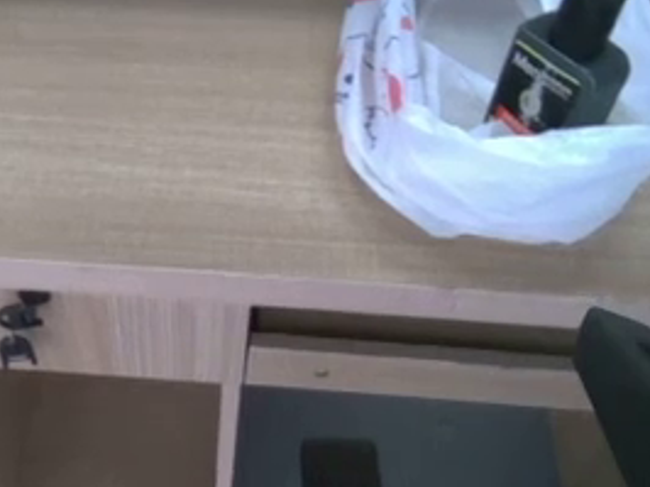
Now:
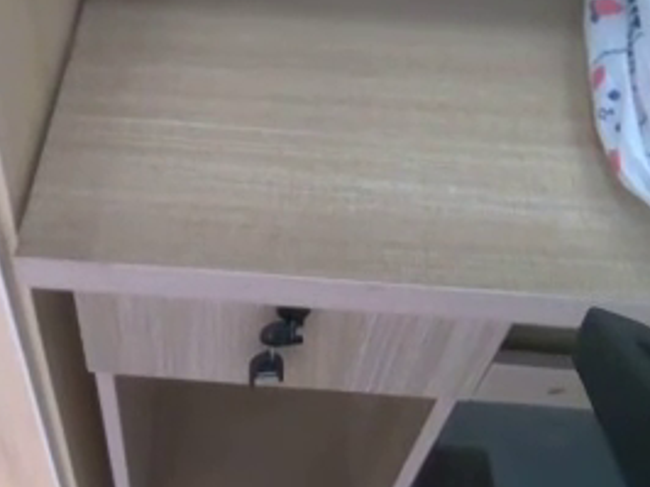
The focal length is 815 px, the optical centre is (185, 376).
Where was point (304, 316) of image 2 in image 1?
[46, 299]
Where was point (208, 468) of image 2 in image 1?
[80, 460]
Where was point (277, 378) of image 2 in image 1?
[30, 361]
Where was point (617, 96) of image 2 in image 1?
[350, 80]
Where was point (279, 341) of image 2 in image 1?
[17, 323]
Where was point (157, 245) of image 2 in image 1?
out of view
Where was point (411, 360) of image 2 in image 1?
[169, 344]
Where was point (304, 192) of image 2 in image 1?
[40, 176]
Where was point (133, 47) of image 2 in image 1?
out of view
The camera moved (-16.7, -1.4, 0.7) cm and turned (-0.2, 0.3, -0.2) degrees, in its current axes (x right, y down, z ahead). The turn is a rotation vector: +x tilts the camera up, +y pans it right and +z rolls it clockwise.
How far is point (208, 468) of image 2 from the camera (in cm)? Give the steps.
Same point in image 1: (80, 460)
Lens distortion: small
Corrected for the turn = (80, 460) rotated by (0.2, -0.3, 0.2) degrees = (75, 457)
Disparity in x = 75 - 208 = -133 px
Pixels from centre = 75 - 185 = -110 px
Depth = (focal length · move right - pixels from centre · move ahead) / disparity = (815 · (-16.7) - (-110) · 0.7) / (-133) = (-13610.5 - (-77)) / (-133) = -13533.5 / (-133) = 101.8 cm
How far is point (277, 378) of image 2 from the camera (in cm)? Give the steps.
Same point in image 1: (30, 361)
Lens distortion: small
Corrected for the turn = (30, 361) rotated by (0.2, -0.3, 0.2) degrees = (26, 358)
Disparity in x = 26 - 277 = -251 px
Pixels from centre = 26 - 185 = -159 px
Depth = (focal length · move right - pixels from centre · move ahead) / disparity = (815 · (-16.7) - (-159) · 0.7) / (-251) = (-13610.5 - (-111.3)) / (-251) = -13499.2 / (-251) = 53.8 cm
